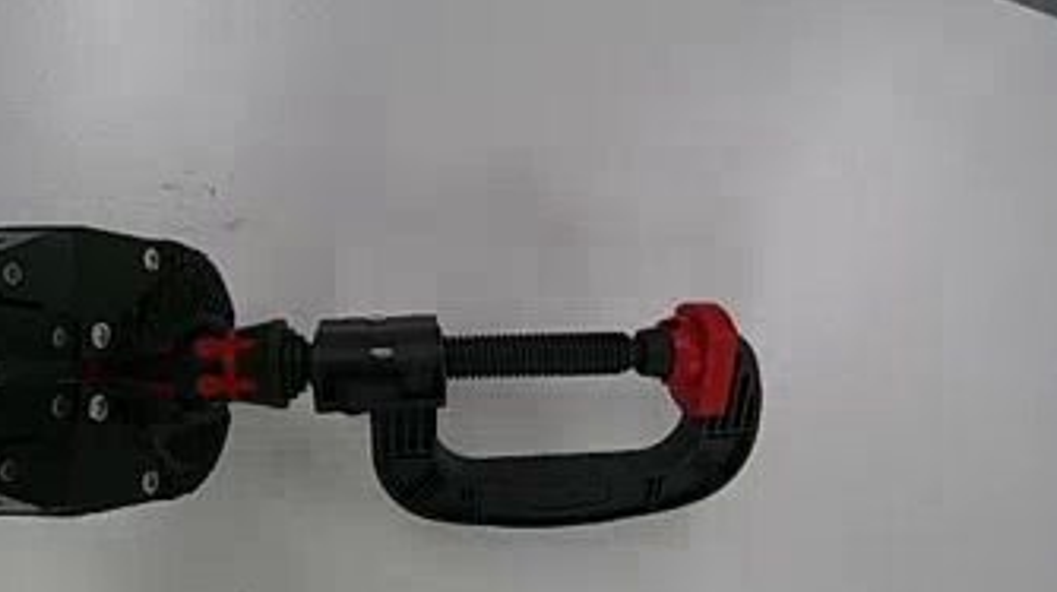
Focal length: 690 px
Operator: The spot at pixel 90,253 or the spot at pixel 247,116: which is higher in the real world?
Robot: spot at pixel 90,253
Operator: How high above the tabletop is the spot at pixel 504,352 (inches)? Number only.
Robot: 2.4
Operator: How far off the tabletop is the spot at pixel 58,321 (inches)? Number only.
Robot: 3.4
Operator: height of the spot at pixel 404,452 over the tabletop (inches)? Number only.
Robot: 2.0
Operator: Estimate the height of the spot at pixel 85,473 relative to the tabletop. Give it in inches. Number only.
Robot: 3.3
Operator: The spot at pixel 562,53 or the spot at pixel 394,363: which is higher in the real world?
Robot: spot at pixel 394,363
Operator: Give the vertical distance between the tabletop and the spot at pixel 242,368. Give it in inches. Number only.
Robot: 2.4
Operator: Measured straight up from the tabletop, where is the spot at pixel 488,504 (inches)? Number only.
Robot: 2.0
